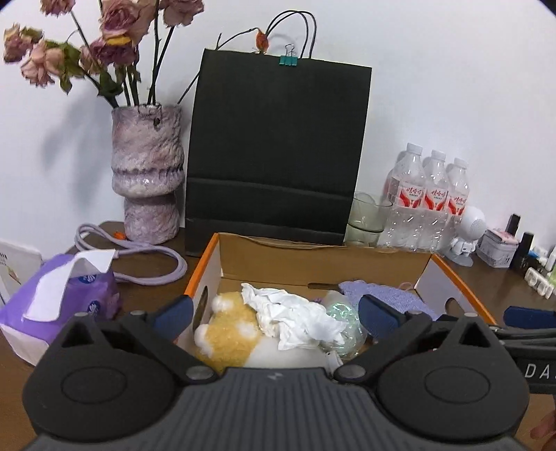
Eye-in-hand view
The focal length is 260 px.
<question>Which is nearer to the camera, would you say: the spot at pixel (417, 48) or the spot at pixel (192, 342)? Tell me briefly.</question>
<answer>the spot at pixel (192, 342)</answer>
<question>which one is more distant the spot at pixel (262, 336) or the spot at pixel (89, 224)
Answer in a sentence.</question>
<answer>That's the spot at pixel (89, 224).</answer>
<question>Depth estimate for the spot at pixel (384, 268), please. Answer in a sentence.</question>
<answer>I'd say 36.3 cm.</answer>
